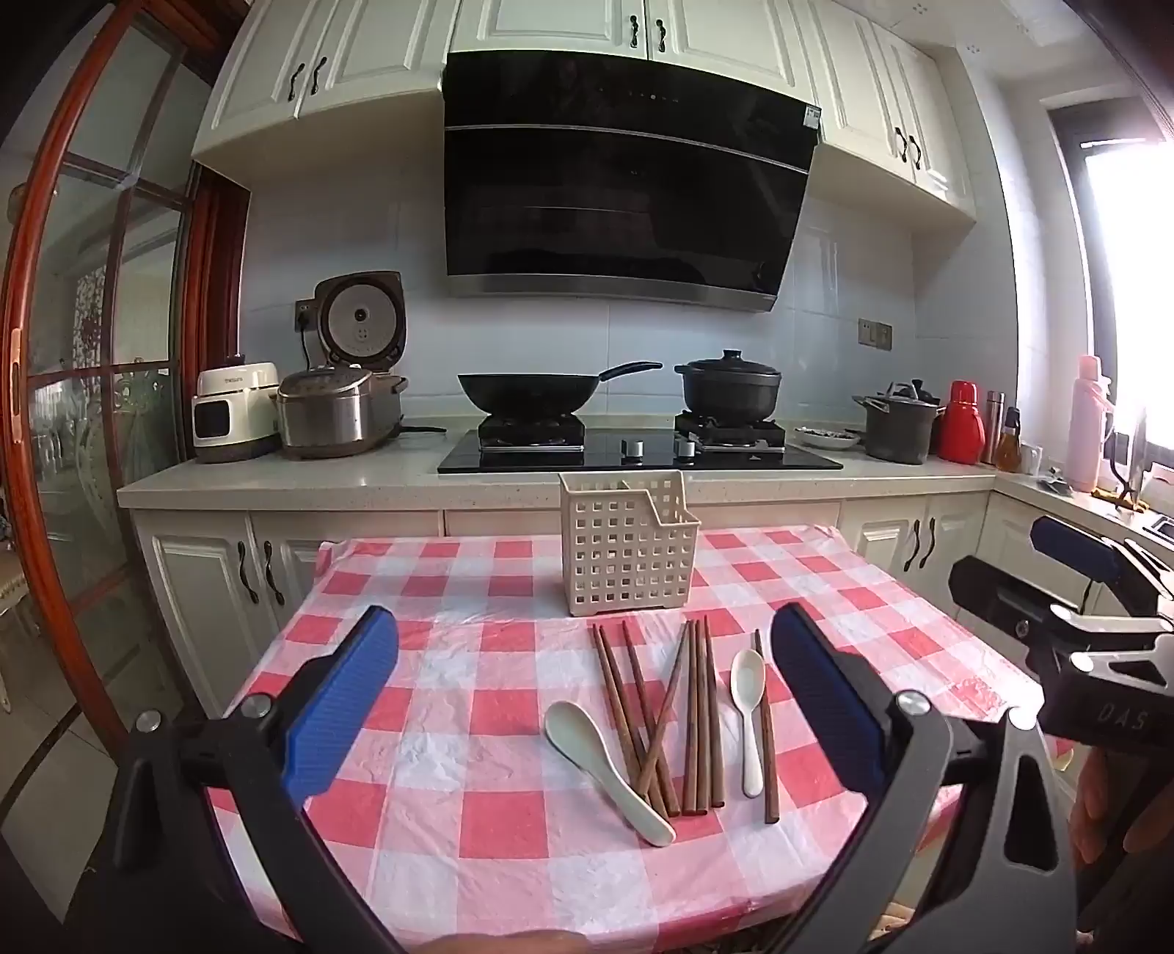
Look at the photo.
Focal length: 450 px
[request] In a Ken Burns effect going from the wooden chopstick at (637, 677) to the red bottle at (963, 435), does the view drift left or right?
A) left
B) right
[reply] B)
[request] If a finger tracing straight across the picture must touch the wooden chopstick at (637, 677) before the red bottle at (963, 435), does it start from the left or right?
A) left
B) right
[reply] A)
